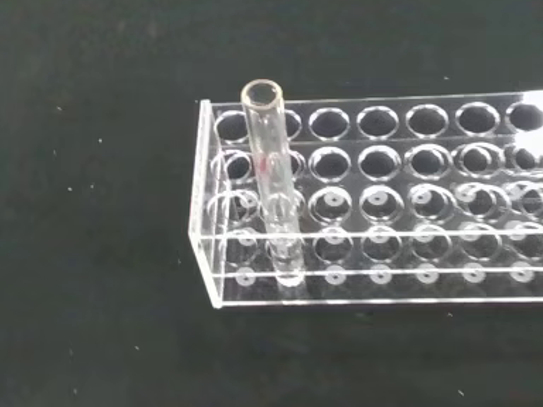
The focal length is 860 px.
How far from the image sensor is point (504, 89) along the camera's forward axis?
51.9cm

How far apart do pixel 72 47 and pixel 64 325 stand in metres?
0.204

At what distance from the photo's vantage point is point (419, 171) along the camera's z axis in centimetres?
42.8

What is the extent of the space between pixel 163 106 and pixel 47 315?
0.495 feet

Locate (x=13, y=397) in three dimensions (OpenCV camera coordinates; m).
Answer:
(-0.130, 0.098, 0.434)

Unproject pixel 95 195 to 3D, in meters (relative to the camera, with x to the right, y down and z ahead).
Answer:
(-0.102, -0.004, 0.500)

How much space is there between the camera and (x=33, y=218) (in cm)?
49.5

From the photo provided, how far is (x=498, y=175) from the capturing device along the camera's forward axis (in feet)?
1.419

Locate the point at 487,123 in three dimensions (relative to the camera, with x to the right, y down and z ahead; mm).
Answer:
(105, -39, 424)

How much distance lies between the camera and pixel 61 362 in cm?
44.3

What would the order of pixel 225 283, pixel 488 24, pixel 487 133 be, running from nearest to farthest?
pixel 487 133 < pixel 225 283 < pixel 488 24

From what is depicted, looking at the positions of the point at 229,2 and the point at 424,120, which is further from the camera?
the point at 229,2

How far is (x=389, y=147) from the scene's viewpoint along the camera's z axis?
16.77 inches

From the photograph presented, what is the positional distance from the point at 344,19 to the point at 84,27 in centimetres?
17.3

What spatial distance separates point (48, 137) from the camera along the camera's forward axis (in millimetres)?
527

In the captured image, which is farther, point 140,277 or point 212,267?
point 140,277

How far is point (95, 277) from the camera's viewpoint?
0.469 meters

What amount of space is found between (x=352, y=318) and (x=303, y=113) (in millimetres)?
108

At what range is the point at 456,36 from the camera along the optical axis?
1.791 feet

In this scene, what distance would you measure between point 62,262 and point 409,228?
0.626 ft

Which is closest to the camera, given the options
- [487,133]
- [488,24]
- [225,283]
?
[487,133]

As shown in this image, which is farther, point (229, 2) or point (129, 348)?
point (229, 2)

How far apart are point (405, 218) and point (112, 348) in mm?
164
